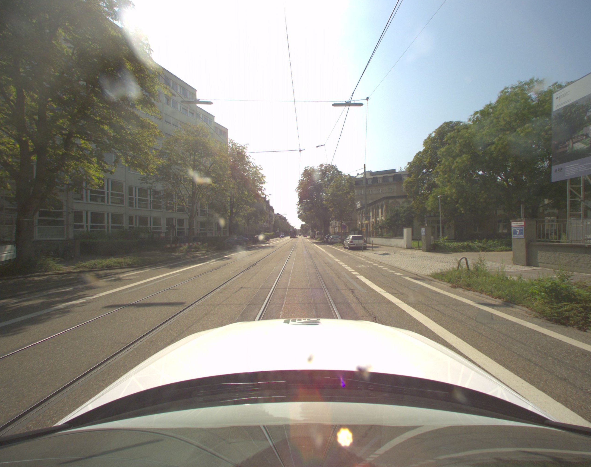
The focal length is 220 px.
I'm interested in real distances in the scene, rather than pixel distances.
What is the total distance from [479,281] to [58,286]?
1271 centimetres

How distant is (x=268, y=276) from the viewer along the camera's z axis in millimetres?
7990

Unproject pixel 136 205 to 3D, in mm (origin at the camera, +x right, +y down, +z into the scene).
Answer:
(-20584, -3530, 29558)

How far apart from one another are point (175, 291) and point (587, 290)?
930cm

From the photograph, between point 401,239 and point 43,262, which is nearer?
point 43,262

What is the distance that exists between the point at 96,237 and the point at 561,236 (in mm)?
32436

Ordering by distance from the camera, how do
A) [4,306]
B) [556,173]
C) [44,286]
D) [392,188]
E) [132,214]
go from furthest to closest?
[392,188] → [132,214] → [556,173] → [44,286] → [4,306]

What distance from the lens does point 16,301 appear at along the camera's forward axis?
5.71 meters

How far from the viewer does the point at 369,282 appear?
7097 millimetres

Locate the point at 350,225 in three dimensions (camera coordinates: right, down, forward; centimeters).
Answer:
(1743, -260, 7023)

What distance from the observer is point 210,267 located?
1065cm

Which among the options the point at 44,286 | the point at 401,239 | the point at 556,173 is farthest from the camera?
the point at 401,239

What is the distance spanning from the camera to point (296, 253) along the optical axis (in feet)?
57.0

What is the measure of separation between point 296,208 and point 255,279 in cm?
4496

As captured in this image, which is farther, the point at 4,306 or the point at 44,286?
the point at 44,286

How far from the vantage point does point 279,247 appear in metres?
25.5

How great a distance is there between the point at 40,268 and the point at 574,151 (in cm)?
2109

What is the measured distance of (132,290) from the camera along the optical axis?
6.33 meters

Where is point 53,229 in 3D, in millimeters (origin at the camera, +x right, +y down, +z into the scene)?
(-17675, -273, 16736)

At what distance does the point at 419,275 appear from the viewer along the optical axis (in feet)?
28.7

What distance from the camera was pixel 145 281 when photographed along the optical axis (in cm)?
768

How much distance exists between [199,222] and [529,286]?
4440 centimetres
